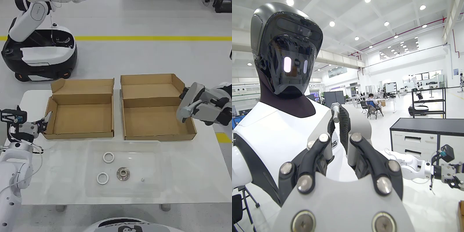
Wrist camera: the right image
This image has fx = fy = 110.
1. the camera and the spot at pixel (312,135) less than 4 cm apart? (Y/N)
N
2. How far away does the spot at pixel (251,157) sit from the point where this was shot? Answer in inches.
8.4
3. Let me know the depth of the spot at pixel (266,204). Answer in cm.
129.2
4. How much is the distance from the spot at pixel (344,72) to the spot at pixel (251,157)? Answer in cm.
674.6
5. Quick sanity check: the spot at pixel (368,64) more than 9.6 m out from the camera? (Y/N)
N
